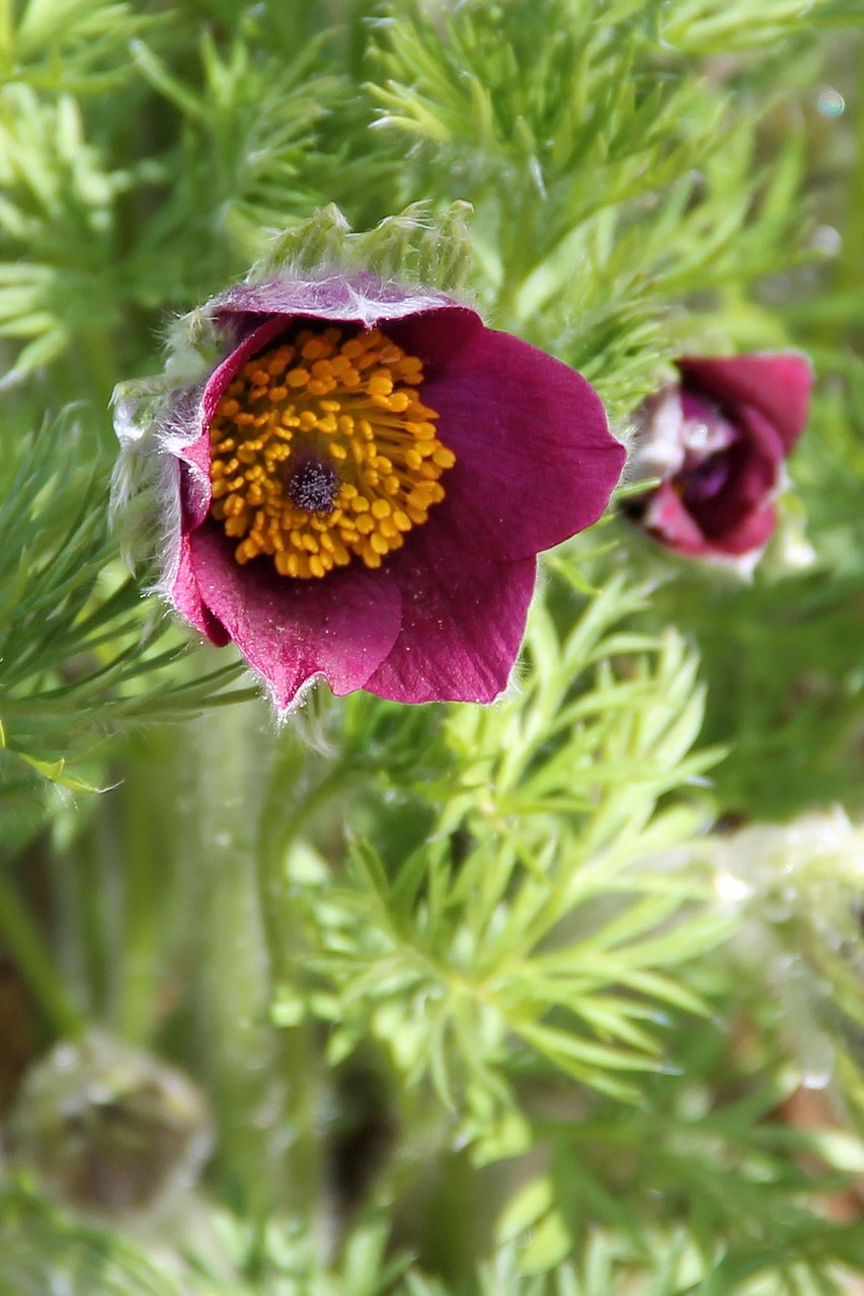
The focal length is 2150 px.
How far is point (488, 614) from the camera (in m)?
0.224
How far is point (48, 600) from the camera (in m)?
0.220
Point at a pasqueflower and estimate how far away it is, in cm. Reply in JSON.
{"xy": [371, 487], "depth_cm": 23.2}
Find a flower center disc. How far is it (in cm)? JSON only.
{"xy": [324, 453], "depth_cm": 22.9}
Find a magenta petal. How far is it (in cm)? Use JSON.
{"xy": [512, 435], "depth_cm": 22.7}
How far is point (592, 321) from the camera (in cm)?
23.7
